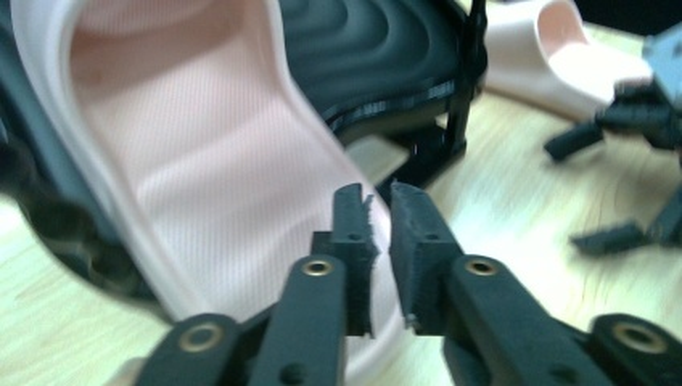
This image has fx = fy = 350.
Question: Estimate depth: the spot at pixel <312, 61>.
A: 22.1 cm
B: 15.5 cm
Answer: A

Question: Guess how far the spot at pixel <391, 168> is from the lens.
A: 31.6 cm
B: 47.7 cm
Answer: A

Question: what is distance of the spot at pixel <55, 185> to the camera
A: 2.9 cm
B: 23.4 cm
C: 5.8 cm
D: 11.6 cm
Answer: D

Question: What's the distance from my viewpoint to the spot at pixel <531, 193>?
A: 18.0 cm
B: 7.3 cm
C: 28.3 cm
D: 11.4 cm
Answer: C

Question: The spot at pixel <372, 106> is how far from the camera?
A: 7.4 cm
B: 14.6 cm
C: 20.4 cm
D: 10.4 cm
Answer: C

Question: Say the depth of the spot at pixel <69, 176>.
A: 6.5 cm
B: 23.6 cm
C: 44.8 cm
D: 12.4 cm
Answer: D

